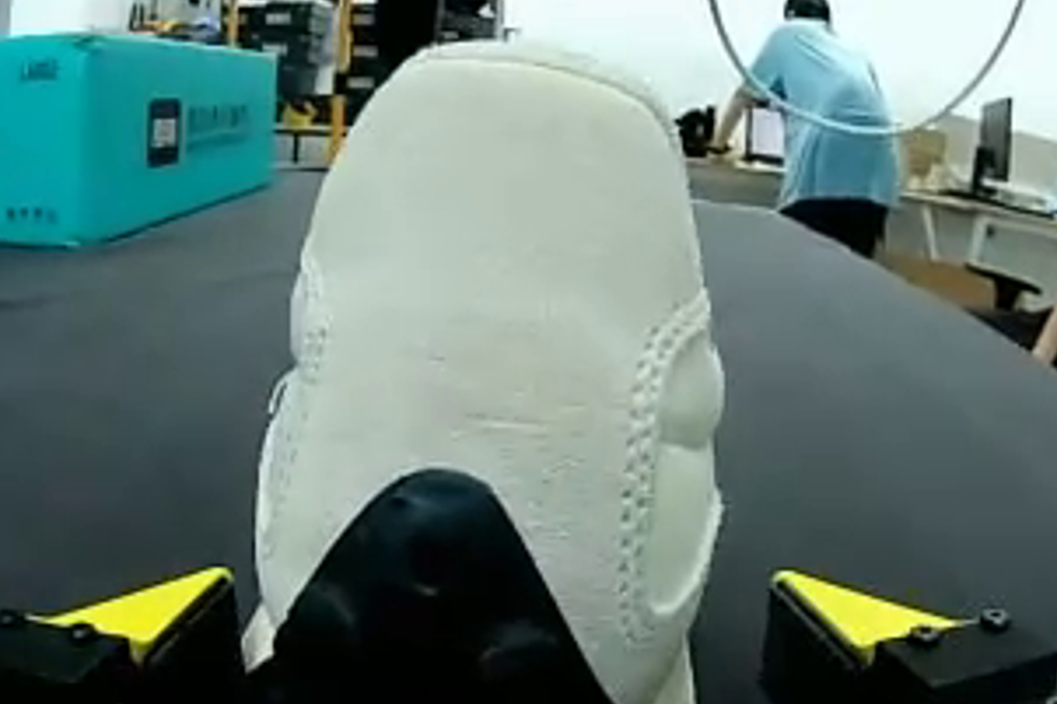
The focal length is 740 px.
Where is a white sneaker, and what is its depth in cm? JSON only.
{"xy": [495, 306], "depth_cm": 8.5}
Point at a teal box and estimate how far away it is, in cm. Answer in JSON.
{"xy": [19, 138], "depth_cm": 44.6}
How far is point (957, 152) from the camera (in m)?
2.95
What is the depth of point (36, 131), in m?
0.45
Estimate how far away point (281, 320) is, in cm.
36.5
